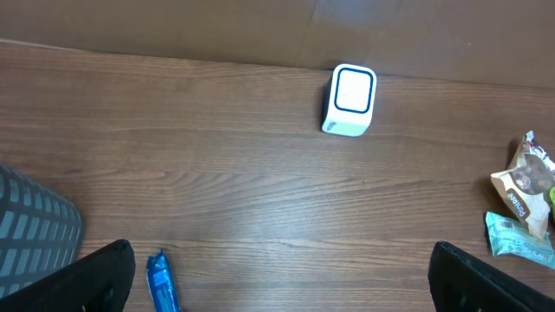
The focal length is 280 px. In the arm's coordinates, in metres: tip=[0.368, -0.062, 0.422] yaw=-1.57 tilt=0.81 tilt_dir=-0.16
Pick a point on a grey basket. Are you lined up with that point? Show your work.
Grey basket: pixel (41, 224)
Spot straight below the gripper: (237, 256)
Gap right in the picture ≈ -0.239 m
Gap up in the picture ≈ 0.033 m
Picture right, in the arm's axes = (cos(yaw), sin(yaw)) = (cos(-1.57), sin(-1.57)) = (0.001, -1.000)
Picture up, in the arm's axes = (-sin(yaw), cos(yaw)) = (1.000, 0.001)
Move = gap right × picture right + gap up × picture up = -0.239 × (0.001, -1.000) + 0.033 × (1.000, 0.001) = (0.033, 0.239) m
New position = tip + move = (0.368, -0.062) + (0.033, 0.239) = (0.401, 0.177) m
Length of the move = √(0.033² + 0.239²) = 0.241 m
Lined up (within 0.02 m)? 0.241 ≥ 0.02, so no
